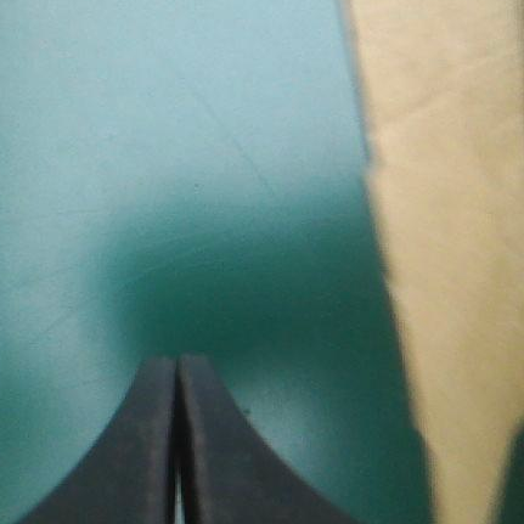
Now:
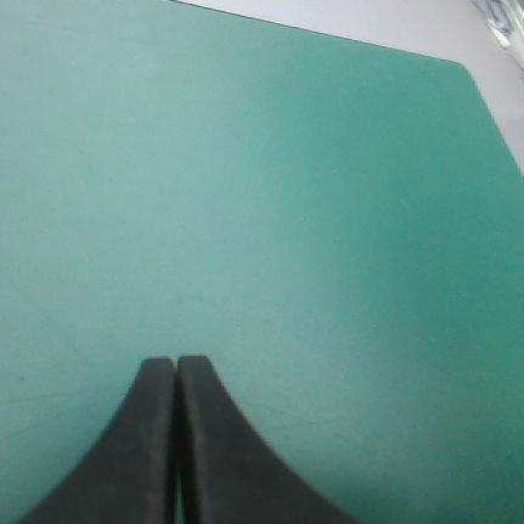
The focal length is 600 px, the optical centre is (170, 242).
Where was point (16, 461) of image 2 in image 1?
[178, 264]
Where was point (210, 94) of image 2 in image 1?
out of view
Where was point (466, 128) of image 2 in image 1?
out of view
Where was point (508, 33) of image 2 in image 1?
out of view
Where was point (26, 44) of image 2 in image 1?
out of view
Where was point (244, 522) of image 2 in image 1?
on the gripper
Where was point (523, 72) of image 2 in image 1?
out of view
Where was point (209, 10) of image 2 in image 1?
out of view
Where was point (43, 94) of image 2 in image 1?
out of view
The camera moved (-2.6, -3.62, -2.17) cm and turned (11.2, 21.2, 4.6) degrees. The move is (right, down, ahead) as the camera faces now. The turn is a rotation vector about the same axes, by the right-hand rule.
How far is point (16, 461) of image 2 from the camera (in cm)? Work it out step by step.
Same point in image 1: (178, 264)
Lens distortion: small
Corrected for the turn = (178, 264) rotated by (-11.2, -21.2, -4.6) degrees = (-50, 400)
Shift in x = -50 − 16 = -66 px
Pixels from centre = -50 − 170 = -220 px
Depth = (focal length × move right − pixels from centre × move ahead) / shift = (600 × (-2.6) − (-220) × (-2.17)) / (-66) = (-1560 − 477.4) / (-66) = -2037.4 / (-66) = 30.9 cm
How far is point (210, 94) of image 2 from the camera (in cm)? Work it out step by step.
Same point in image 1: out of view, so can't triangulate
Depth ≈ 51.8 cm
